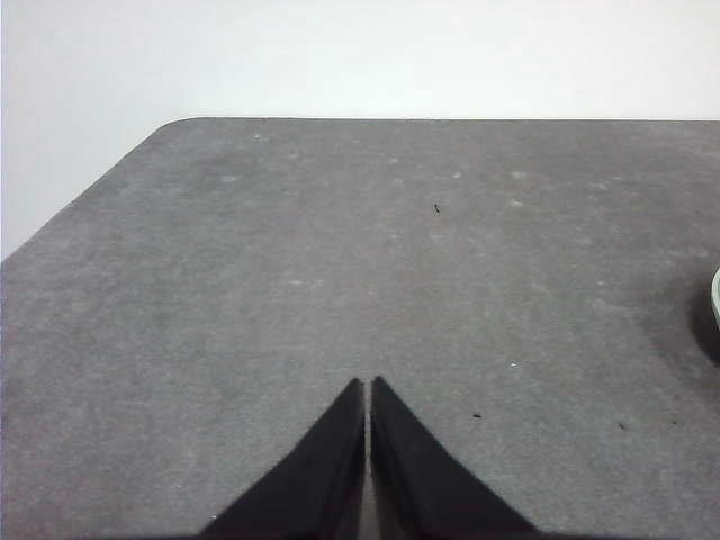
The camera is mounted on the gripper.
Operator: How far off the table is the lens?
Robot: The camera is 20.8 cm above the table.
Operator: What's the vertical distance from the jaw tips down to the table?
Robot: The tool tip's height over the table is 11.5 cm.
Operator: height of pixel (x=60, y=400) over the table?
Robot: Pixel (x=60, y=400) is 0.0 cm above the table.
